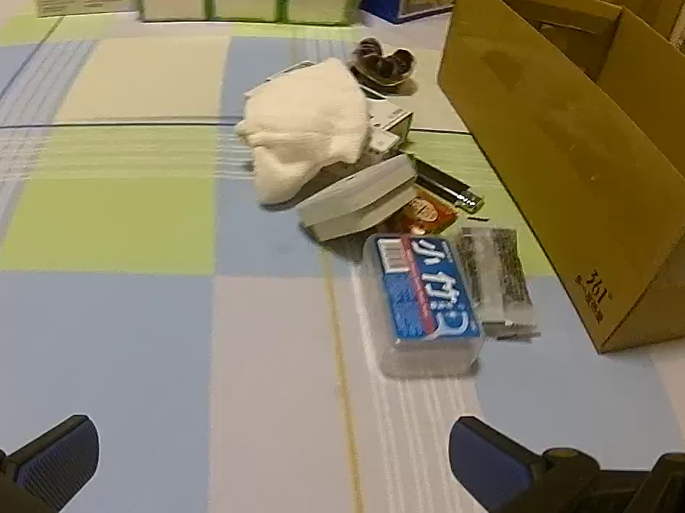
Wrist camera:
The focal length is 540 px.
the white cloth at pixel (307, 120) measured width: 8.5 centimeters
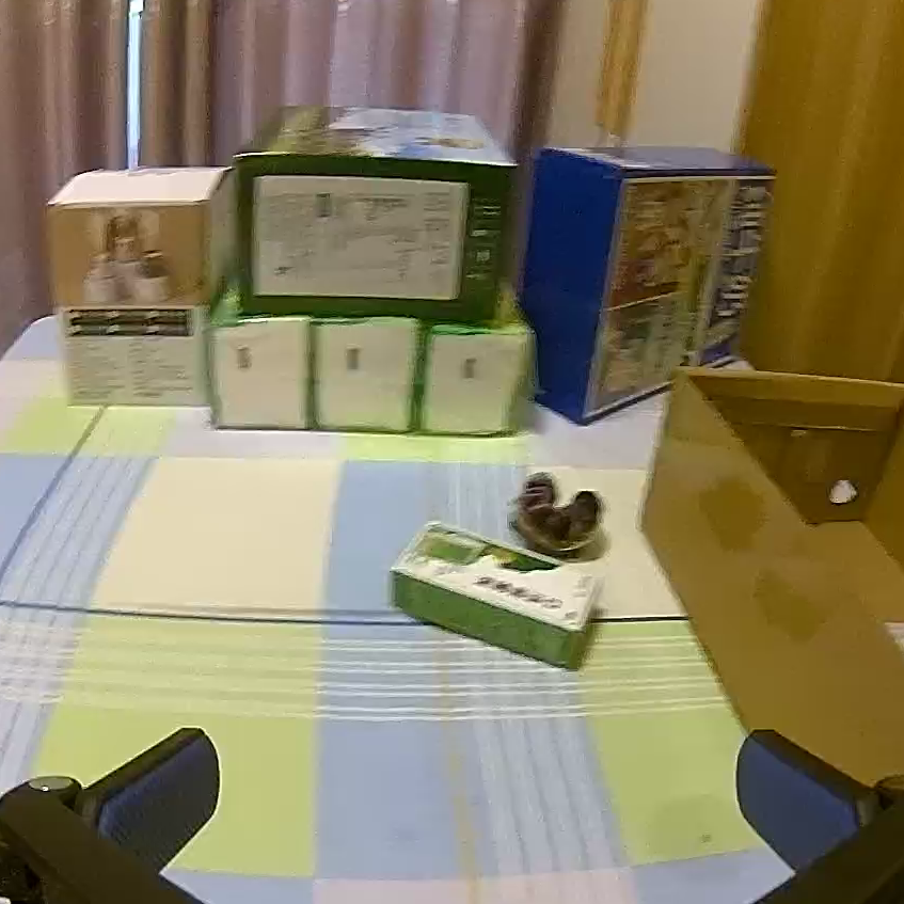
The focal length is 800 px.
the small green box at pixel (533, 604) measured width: 6.1 centimeters
